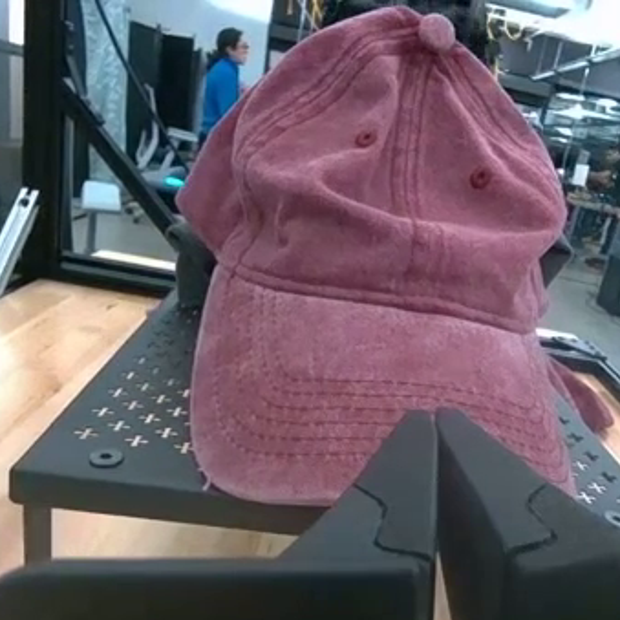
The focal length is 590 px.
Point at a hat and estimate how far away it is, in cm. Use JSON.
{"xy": [372, 203], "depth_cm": 22.3}
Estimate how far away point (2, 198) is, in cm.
174.1
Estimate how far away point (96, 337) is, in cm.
59.5
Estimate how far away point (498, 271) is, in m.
0.220
